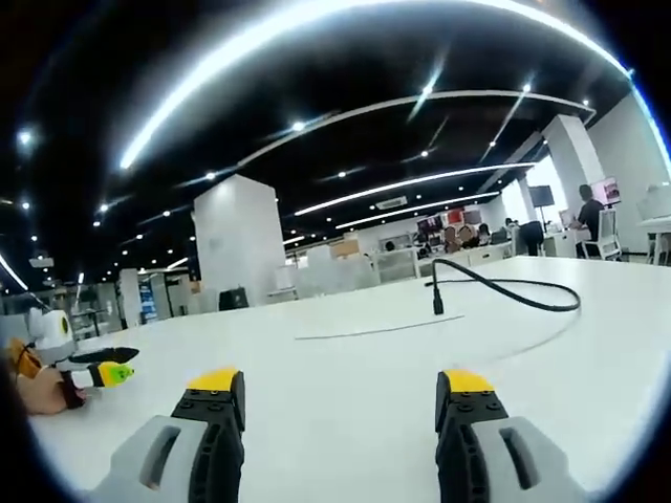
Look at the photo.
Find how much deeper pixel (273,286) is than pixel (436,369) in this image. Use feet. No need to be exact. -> 10
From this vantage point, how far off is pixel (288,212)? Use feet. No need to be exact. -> 17
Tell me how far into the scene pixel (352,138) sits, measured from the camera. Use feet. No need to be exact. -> 11
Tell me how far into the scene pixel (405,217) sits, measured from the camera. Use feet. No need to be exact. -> 18
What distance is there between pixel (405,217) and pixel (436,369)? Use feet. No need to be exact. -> 18
